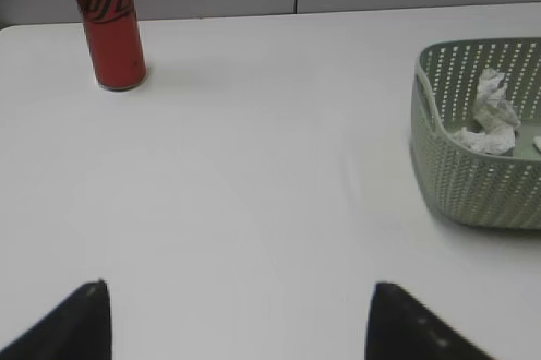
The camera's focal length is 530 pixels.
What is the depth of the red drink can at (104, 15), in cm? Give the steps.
Physical size ≈ 5.3 cm
Edge pixels: (82, 20), (135, 9)
Size in pixels = √((135 − 82)² + (20 − 9)²) = 54 px
Distance = focal length × physical size ÷ size in pixels = 530 × 5.3 ÷ 54 = 52.0 cm
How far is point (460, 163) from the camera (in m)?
0.381
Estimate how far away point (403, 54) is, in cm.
64.3
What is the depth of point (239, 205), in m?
0.471
